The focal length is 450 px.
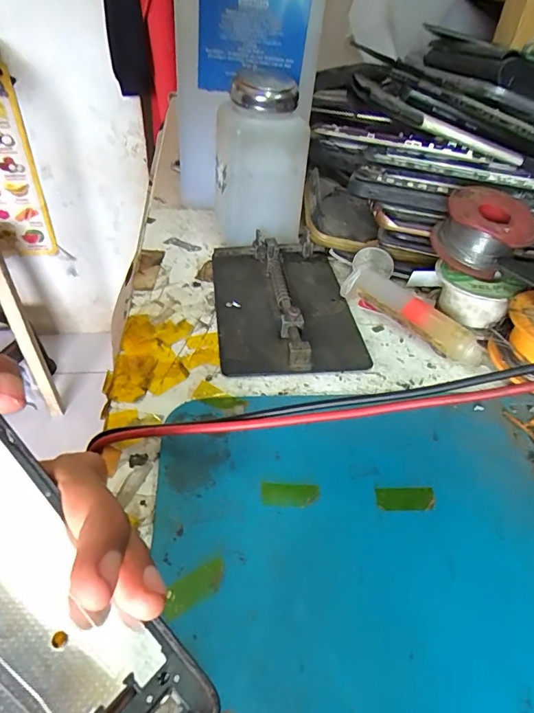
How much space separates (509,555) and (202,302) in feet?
0.643

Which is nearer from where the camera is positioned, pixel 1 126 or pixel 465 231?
pixel 465 231

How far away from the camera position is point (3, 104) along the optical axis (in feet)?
3.738

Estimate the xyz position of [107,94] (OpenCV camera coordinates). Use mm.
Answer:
(-407, -668, 1158)

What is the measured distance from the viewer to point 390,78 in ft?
1.178

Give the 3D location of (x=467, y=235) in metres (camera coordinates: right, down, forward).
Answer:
(0.112, -0.067, 0.254)

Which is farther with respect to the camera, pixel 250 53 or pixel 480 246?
pixel 250 53

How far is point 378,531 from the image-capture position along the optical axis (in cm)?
17.2

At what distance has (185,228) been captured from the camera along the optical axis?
339 millimetres

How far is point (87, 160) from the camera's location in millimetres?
1268

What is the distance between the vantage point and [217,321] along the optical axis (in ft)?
0.846

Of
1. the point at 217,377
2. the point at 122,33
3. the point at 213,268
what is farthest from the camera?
the point at 122,33

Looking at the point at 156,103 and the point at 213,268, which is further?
the point at 156,103

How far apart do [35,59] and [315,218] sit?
3.908ft

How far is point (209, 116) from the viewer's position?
317mm

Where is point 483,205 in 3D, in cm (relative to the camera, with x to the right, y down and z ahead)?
(12.3, -8.6, 25.9)

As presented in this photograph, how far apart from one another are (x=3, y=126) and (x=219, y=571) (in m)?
1.380

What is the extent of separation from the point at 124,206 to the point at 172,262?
1219 millimetres

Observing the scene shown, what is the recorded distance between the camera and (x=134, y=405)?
0.209 meters

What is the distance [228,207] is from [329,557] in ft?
0.764

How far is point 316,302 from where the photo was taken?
27.5 centimetres

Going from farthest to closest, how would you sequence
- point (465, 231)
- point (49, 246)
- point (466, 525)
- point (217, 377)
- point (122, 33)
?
point (49, 246) → point (122, 33) → point (465, 231) → point (217, 377) → point (466, 525)

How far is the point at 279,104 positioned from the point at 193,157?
3.79 inches
